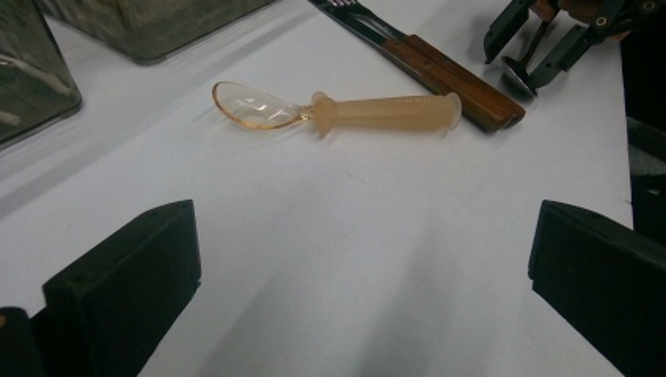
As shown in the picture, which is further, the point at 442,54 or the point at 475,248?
the point at 442,54

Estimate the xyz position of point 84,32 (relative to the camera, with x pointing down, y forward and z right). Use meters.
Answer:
(-0.093, 0.202, -0.148)

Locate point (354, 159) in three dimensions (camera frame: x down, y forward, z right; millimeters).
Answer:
(-14, 169, 11)

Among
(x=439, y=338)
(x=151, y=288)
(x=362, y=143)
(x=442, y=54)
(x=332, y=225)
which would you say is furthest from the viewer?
(x=442, y=54)

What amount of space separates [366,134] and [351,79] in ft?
0.162

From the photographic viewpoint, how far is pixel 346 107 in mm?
180

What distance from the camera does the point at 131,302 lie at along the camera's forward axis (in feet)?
0.209

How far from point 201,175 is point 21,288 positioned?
71 millimetres

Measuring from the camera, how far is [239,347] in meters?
0.109

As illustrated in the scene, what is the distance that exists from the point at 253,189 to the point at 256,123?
4.3 cm

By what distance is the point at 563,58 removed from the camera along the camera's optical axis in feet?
0.690

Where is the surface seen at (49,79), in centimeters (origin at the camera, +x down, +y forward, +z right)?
(-4.8, 14.8, -12.4)

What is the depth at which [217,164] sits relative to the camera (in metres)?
0.155

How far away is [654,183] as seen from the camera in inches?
41.18

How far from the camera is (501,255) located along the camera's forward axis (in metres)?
0.147

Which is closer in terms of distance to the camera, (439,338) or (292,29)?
(439,338)

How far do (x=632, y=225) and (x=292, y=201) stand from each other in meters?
0.170

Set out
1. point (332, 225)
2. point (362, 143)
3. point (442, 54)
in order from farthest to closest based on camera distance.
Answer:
point (442, 54) > point (362, 143) > point (332, 225)

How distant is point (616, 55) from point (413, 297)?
0.315 m

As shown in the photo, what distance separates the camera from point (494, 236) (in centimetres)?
15.2

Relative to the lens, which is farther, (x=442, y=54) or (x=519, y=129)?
(x=442, y=54)

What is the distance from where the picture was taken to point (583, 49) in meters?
0.213
